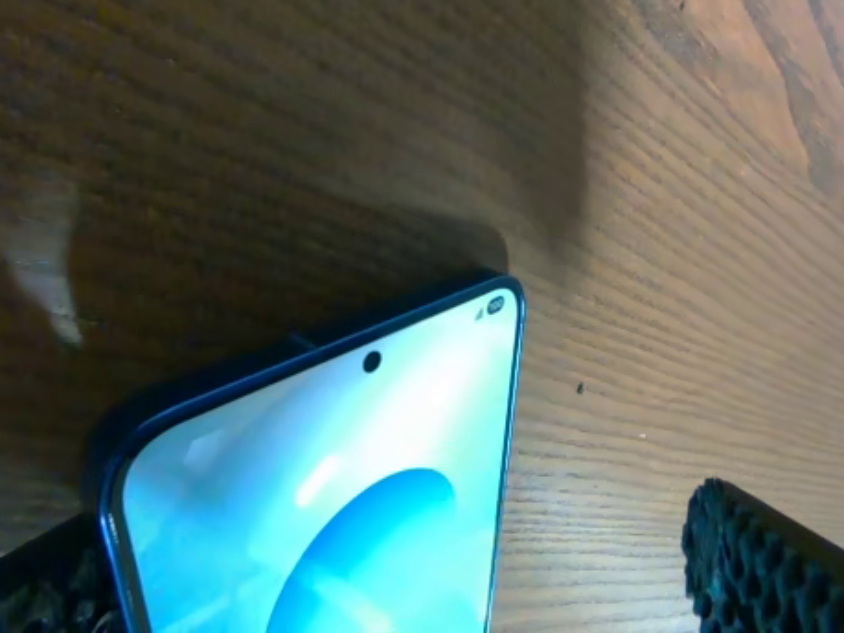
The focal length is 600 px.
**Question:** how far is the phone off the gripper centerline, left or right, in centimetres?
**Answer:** Left by 2.0 cm

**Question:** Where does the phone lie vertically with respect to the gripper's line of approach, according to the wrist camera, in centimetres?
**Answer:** Up by 0.9 cm

